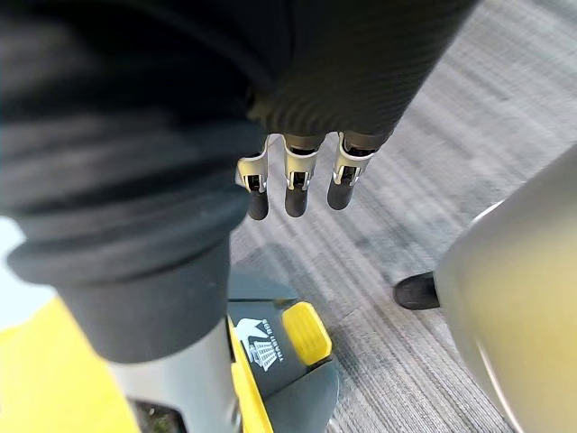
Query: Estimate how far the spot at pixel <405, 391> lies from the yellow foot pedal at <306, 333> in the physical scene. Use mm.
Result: ~210 mm.
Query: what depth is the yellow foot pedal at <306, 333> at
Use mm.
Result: ~564 mm.
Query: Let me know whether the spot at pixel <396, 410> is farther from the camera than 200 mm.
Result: Yes.
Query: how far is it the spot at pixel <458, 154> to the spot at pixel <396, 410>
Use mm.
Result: ~521 mm.
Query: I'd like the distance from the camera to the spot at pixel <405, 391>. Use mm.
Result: ~515 mm.
